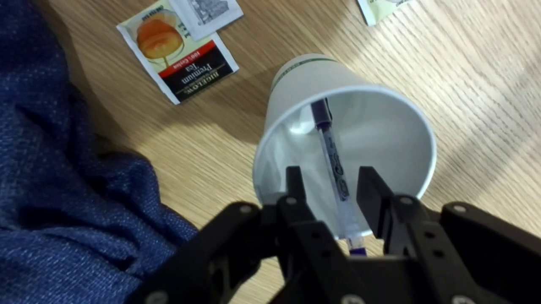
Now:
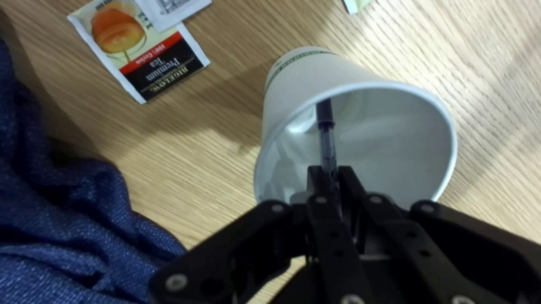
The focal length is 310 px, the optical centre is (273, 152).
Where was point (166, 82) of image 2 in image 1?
[199, 85]
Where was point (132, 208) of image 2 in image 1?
[161, 201]
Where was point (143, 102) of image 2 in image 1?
[177, 103]
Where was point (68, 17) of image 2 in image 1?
[117, 26]
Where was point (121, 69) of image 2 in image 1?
[159, 73]
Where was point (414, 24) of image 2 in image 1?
[428, 36]
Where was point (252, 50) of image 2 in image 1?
[277, 57]
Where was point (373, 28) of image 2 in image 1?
[390, 39]
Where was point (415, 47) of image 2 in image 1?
[429, 57]
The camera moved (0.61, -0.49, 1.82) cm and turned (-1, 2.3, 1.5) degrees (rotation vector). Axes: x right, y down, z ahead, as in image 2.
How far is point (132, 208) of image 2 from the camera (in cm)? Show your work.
Same point in image 1: (161, 201)
Lens distortion: small
With the camera's turn undone = (161, 201) rotated by (1, -2.3, -1.5) degrees = (148, 199)
Disparity in x = 148 − 132 = 16 px
Pixels from centre = 148 − 273 = -125 px
Depth = (focal length × move right − pixels from centre × move ahead) / disparity = (310 × 0.61 − (-125) × 1.82) / 16 = (189.1 − (-227.5)) / 16 = 416.6 / 16 = 26.0 cm
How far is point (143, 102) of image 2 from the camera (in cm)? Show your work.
Same point in image 1: (177, 103)
Lens distortion: small
With the camera's turn undone = (177, 103) rotated by (1, -2.3, -1.5) degrees = (162, 99)
Disparity in x = 162 − 143 = 19 px
Pixels from centre = 162 − 273 = -111 px
Depth = (focal length × move right − pixels from centre × move ahead) / disparity = (310 × 0.61 − (-111) × 1.82) / 19 = (189.1 − (-202.02)) / 19 = 391.12 / 19 = 20.6 cm
